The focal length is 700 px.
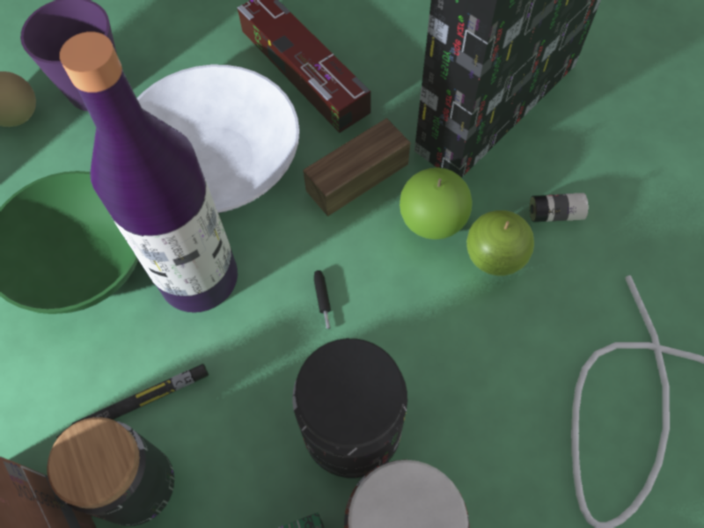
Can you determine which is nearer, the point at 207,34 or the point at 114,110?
the point at 114,110

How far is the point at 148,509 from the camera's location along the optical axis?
1.779 feet

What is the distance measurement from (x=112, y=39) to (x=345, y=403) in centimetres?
45.8

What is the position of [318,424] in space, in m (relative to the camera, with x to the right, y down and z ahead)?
(-0.023, 0.111, 0.481)

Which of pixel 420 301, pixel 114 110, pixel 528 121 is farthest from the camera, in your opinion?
pixel 528 121

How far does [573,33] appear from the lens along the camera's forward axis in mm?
693

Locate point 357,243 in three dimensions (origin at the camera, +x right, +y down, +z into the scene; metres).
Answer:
(0.006, -0.020, 0.683)

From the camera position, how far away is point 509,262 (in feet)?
2.049

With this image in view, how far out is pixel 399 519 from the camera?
465mm

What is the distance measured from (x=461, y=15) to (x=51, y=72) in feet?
1.352

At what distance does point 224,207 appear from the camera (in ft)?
2.221

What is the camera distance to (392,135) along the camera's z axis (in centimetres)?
68.9

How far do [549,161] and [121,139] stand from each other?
44.6 centimetres

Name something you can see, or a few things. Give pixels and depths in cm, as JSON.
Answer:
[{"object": "battery", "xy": [558, 207], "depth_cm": 66.9}, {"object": "jar", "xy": [110, 472], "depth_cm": 48.1}, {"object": "plug", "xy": [322, 296], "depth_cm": 64.6}]

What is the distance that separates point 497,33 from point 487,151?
0.197 metres

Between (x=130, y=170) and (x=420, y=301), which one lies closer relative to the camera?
(x=130, y=170)

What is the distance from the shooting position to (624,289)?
657mm

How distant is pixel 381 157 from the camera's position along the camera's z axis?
0.677 m
